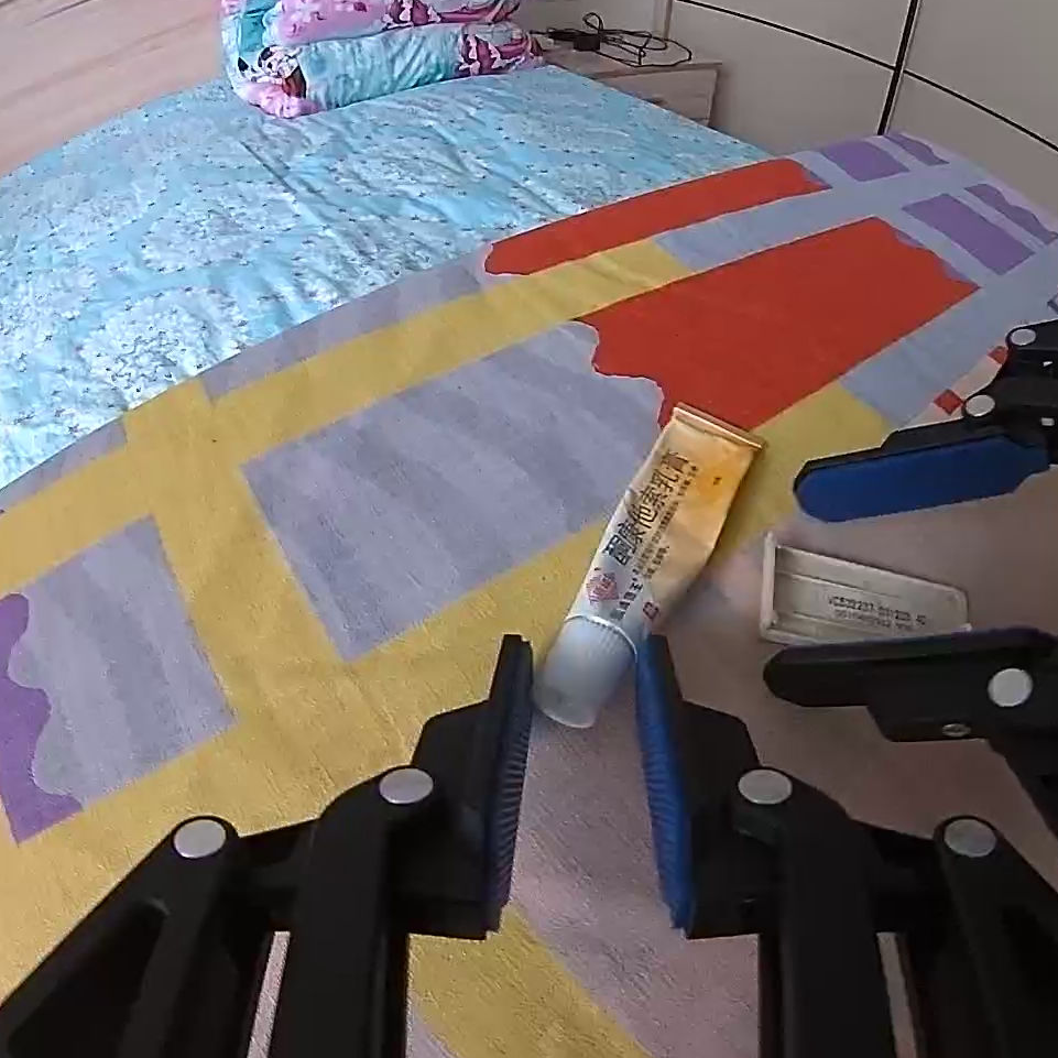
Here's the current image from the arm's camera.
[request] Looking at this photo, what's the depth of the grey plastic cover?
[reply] 14.6 centimeters
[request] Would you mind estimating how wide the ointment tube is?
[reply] 2.0 centimeters
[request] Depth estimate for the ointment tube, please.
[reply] 13.9 centimeters
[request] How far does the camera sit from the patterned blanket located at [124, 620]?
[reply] 12.3 centimeters
